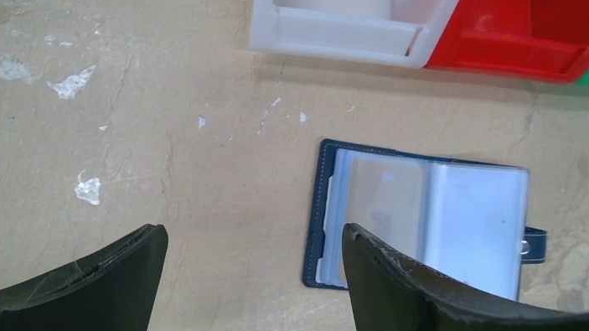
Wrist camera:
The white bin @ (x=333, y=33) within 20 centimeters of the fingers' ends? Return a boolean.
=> True
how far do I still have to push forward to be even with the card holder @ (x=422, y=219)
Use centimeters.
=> Roughly 6.6 centimeters.
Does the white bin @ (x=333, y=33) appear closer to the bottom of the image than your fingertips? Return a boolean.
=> False.
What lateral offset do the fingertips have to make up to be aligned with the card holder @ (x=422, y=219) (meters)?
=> Something like 0.116 meters to the right.
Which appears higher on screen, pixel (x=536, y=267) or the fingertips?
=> In the picture, the fingertips appear higher than pixel (x=536, y=267).
